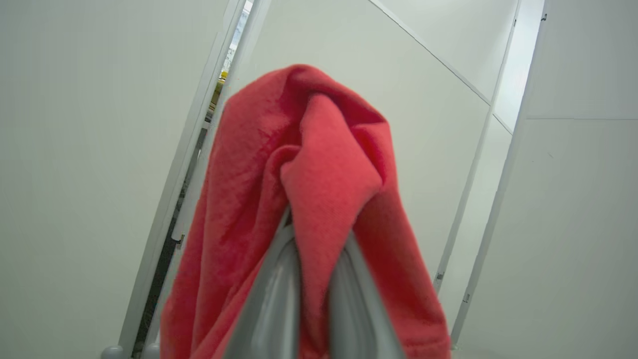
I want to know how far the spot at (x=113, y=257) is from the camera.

47.6 cm

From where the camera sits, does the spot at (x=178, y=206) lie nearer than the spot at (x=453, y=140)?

yes

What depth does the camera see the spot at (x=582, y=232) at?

71.9 cm

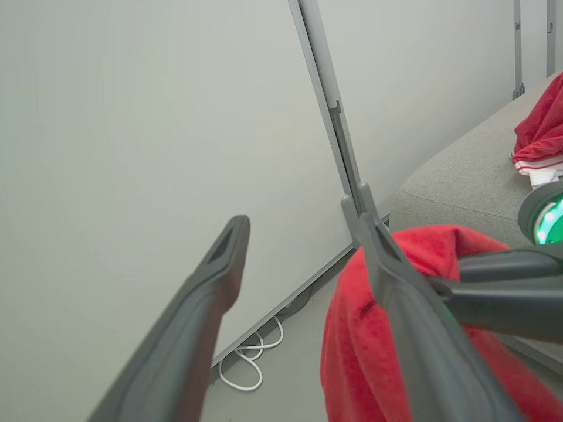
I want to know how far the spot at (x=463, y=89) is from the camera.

103.7 cm

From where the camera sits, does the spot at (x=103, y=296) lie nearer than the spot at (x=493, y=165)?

no

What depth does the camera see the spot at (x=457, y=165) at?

53.3 cm

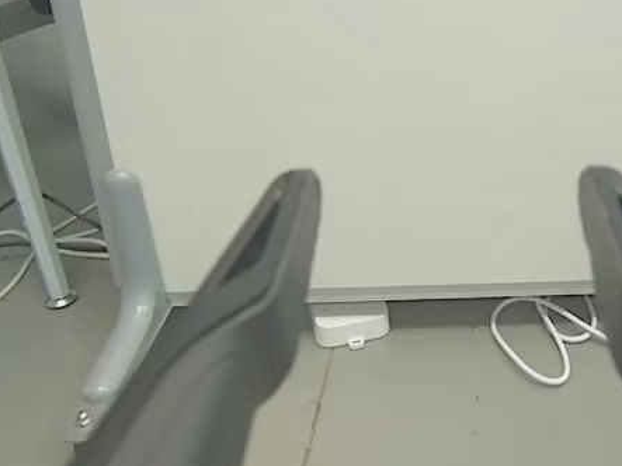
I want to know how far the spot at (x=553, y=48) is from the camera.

66.6 cm

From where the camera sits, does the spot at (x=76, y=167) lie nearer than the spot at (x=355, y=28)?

no

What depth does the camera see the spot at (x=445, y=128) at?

73.5 cm

